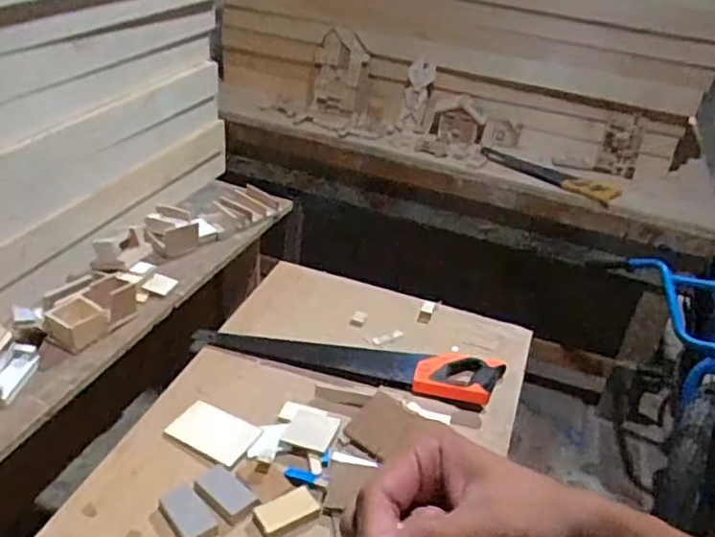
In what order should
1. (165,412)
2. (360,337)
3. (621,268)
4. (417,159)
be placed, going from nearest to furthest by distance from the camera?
(165,412)
(360,337)
(621,268)
(417,159)

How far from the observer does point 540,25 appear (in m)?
2.19

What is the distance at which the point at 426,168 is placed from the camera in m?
2.02

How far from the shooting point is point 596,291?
6.280 ft

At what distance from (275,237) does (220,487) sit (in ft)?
4.91

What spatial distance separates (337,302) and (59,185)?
21.34 inches

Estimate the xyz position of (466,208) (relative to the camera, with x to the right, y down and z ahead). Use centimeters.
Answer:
(32.0, -17.6, 193.0)

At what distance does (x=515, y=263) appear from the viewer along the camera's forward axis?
6.473 feet

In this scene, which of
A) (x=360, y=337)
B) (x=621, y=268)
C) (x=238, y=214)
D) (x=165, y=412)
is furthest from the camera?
(x=621, y=268)

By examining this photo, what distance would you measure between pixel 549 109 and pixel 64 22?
1.48 m

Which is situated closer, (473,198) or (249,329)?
(249,329)

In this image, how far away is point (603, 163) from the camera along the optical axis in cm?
205.0

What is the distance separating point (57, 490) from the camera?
174.5cm

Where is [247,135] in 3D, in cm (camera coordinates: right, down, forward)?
(-34.8, -42.1, 207.8)

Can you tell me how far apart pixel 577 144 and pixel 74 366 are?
161.2 cm

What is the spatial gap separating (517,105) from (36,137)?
1540 millimetres

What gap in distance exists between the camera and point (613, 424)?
83.74 inches

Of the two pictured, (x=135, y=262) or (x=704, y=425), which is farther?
(x=704, y=425)

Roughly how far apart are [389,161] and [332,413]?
1178 millimetres

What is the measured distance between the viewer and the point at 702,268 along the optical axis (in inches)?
69.28

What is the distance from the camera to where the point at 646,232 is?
68.67 inches

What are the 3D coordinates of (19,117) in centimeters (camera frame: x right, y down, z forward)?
(-54.2, -24.2, 105.2)

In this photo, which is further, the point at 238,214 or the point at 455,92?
the point at 455,92
